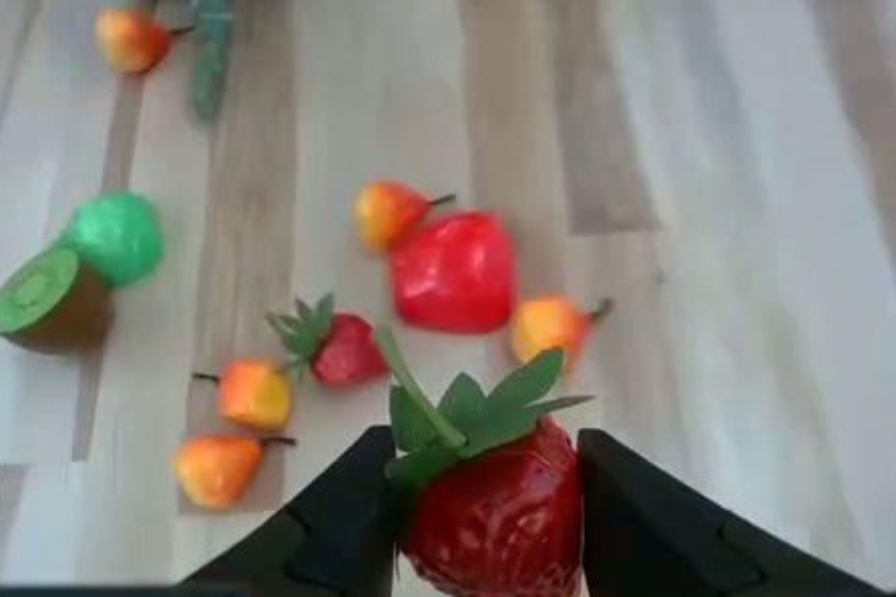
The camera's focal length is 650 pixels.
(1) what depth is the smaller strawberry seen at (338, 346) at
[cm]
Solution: 26.3
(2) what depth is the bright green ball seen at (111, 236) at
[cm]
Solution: 30.5
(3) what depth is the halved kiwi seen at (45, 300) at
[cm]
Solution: 27.6
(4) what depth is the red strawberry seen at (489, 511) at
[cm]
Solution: 8.8
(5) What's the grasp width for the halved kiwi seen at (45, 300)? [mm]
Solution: 46
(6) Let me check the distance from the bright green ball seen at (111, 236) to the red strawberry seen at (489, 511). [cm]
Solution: 27.6
